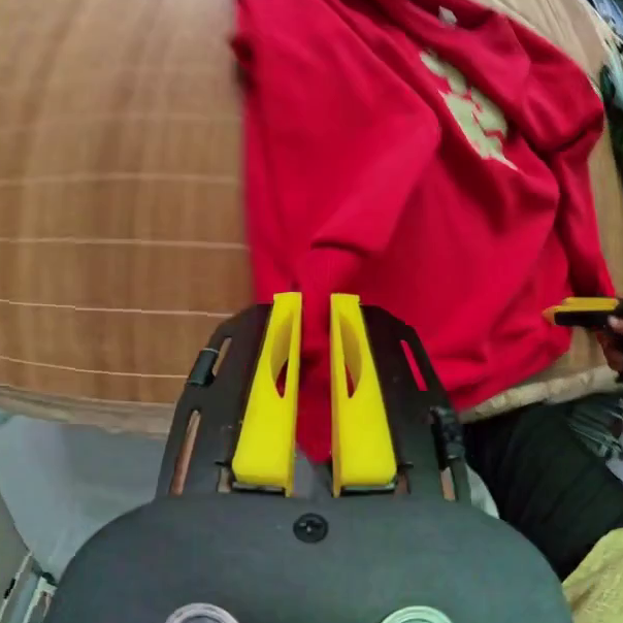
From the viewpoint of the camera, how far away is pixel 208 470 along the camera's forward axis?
2.43 inches

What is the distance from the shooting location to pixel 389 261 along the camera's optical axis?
0.30 metres

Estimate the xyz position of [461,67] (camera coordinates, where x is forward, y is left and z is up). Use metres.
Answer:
(0.278, -0.206, 0.329)

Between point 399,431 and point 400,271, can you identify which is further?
point 400,271

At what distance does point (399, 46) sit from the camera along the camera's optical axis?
251mm

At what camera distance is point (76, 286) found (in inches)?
9.08

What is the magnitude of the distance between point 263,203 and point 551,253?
43.4 centimetres

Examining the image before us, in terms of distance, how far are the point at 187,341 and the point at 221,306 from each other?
0.05 metres

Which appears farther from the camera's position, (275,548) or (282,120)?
(282,120)

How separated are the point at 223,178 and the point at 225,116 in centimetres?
6.9

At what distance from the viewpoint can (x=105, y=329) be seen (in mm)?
244

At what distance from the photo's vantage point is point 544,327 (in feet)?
1.21

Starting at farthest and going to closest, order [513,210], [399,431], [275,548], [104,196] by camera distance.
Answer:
[513,210] → [104,196] → [399,431] → [275,548]

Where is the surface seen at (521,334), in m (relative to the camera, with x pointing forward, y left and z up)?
(0.364, -0.310, -0.036)

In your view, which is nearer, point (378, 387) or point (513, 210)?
point (378, 387)

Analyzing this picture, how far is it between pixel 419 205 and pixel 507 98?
0.24 meters

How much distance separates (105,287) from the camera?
0.786 feet

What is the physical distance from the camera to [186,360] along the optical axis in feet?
0.89

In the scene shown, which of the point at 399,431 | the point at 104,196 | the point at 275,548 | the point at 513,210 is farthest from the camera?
the point at 513,210

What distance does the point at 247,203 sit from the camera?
0.866ft

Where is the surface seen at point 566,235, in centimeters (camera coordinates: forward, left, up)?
(34.5, -40.5, 11.6)

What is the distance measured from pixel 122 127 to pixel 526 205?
495 mm

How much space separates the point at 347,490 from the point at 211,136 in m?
0.30
